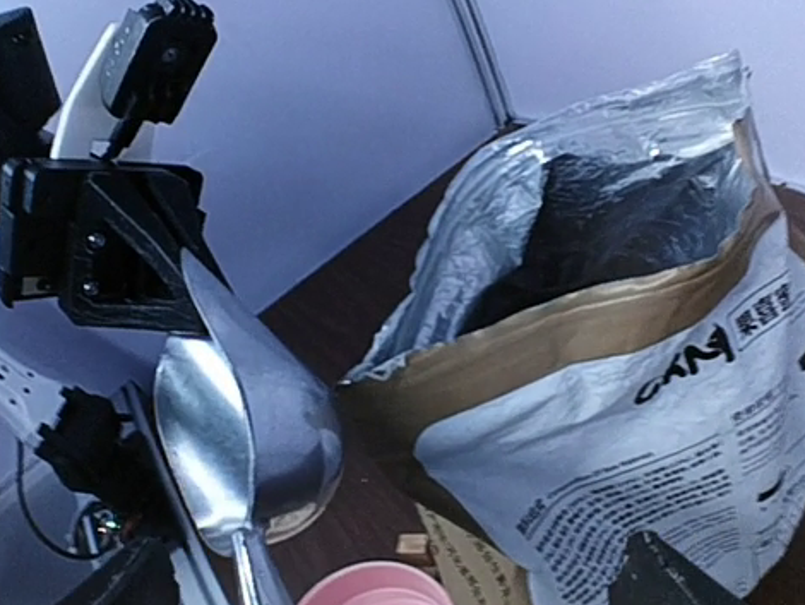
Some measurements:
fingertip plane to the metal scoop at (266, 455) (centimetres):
3.1
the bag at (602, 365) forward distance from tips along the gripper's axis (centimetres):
7.7
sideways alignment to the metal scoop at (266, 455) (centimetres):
2.7 to the left
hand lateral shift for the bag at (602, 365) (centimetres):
6.4 to the right
